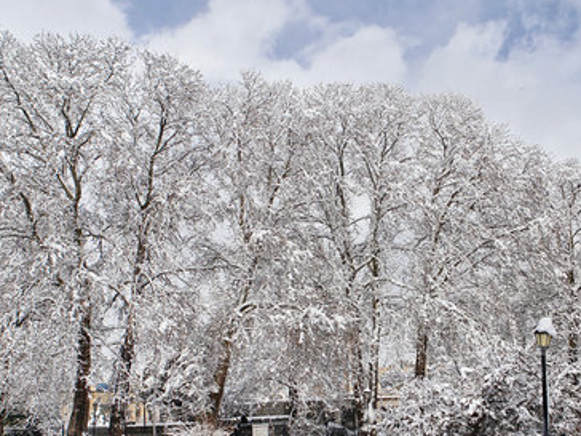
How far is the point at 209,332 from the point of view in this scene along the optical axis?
73.7 ft

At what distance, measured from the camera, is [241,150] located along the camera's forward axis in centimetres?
2347

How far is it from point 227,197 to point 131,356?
7.06m

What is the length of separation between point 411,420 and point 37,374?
483 inches

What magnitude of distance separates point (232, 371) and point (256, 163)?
9.78 m

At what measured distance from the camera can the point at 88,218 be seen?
2238 centimetres

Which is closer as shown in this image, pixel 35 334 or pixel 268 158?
pixel 35 334

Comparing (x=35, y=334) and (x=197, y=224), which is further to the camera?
(x=197, y=224)

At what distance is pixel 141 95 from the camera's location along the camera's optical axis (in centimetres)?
2294

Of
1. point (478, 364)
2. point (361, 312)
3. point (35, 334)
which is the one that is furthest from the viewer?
point (361, 312)

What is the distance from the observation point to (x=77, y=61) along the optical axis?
21.9m

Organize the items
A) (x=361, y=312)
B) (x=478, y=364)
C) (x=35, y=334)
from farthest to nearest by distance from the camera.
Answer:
(x=361, y=312)
(x=35, y=334)
(x=478, y=364)

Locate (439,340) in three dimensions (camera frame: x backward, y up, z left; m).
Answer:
(-21.84, -4.82, -5.85)

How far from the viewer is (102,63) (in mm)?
22377

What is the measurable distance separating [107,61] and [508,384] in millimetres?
17865

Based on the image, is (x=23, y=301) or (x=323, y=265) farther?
(x=323, y=265)

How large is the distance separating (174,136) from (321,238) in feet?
23.1

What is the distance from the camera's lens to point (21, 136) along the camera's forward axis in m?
21.1

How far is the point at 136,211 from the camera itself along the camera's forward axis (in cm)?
2183

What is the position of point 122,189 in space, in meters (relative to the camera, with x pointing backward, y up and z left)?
(-22.01, 1.00, 6.01)

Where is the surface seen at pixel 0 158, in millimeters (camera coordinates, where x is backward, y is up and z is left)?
(-20533, 1880, 9392)

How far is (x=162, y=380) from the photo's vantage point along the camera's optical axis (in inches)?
1254

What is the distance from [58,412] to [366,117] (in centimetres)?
2066
